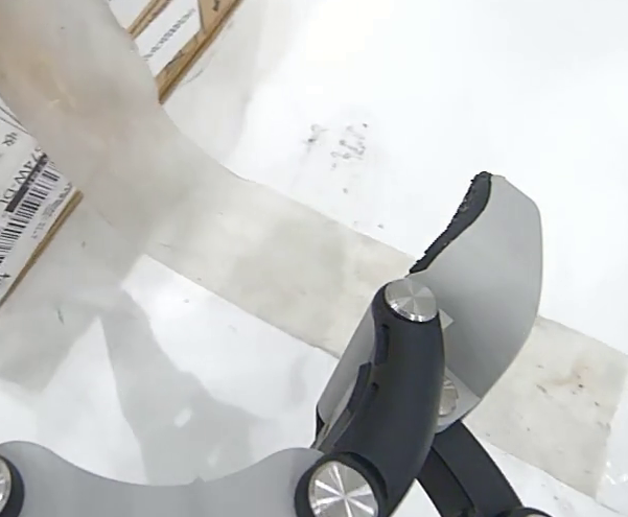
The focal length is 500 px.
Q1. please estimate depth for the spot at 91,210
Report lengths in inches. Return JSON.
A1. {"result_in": 7.9}

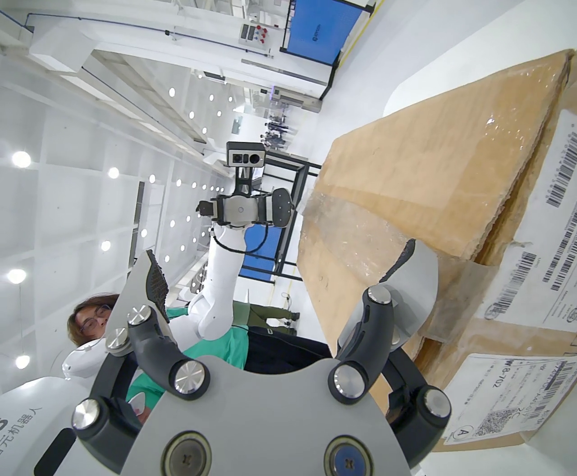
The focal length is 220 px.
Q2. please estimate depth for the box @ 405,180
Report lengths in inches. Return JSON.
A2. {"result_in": 5.9}

